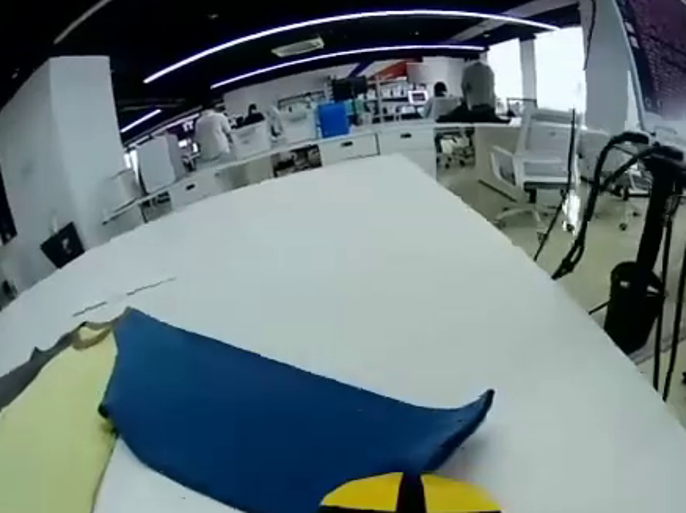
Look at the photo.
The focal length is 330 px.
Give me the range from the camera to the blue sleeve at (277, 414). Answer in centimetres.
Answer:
19.0 centimetres or so.
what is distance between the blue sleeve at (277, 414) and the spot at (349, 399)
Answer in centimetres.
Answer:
4.9 centimetres
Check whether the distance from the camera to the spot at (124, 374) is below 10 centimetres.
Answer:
Nope.
